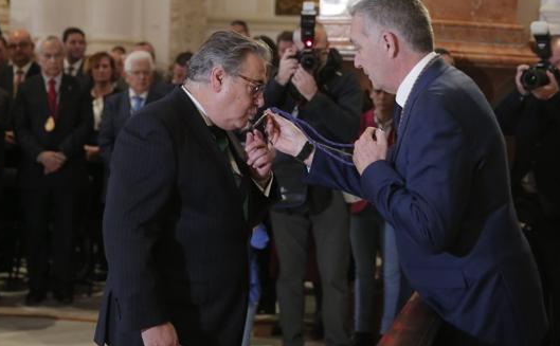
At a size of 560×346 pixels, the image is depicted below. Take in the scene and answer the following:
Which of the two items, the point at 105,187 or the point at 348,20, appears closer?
the point at 348,20

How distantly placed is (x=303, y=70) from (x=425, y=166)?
326cm

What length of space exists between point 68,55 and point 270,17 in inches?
241

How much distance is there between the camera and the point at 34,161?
8.54 m

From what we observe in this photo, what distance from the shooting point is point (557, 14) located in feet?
24.4

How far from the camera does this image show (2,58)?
11.4 m

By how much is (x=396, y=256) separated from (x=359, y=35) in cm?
369

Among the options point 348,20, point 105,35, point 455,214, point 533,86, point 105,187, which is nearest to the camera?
point 455,214

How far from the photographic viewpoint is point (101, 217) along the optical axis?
936cm

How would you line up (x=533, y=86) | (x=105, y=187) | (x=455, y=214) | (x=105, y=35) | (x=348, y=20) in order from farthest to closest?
(x=105, y=35)
(x=105, y=187)
(x=348, y=20)
(x=533, y=86)
(x=455, y=214)

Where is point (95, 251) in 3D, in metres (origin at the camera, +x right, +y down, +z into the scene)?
(-1.59, 0.67, 10.17)

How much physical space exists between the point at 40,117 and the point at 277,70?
237 cm

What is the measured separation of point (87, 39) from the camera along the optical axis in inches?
590

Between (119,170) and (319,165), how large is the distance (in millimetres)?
697

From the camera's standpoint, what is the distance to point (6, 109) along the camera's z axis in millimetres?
8760

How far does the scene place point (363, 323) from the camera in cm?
728

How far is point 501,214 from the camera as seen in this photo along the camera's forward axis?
3.50m

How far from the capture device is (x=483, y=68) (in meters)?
7.10

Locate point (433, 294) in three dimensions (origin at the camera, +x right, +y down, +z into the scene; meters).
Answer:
(0.46, 0.37, 3.55)

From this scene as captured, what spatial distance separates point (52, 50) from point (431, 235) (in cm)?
593

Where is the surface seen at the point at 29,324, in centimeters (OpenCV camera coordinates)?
(-169, 102, 796)

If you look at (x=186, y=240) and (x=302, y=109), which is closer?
(x=186, y=240)

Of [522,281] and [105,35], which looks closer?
[522,281]
